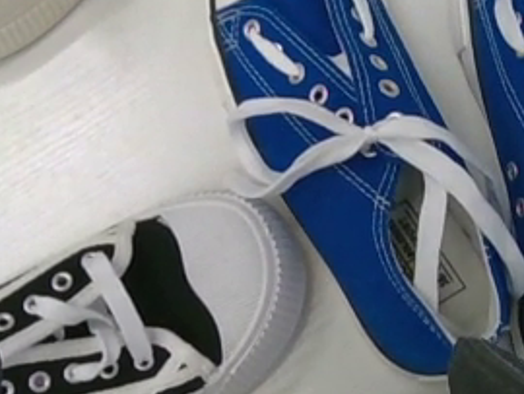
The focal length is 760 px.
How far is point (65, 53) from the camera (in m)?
0.418
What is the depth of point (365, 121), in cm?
32.0
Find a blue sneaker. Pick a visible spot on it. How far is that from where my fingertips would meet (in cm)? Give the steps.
Where the fingertips would meet: at (221, 360), depth: about 14.9 cm
Blue sneaker: at (338, 123), depth: about 31.4 cm
Ahead = object depth - fingertip depth = 31.4 - 14.9 = 16.5 cm
Right of the fingertips: about 4.4 cm
Down from the fingertips: about -7.5 cm
Straight-line distance = sqrt(ahead^2 + right^2 + down^2) = sqrt(16.5^2 + 4.4^2 + (-7.5)^2) = 18.7 cm
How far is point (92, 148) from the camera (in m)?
0.404
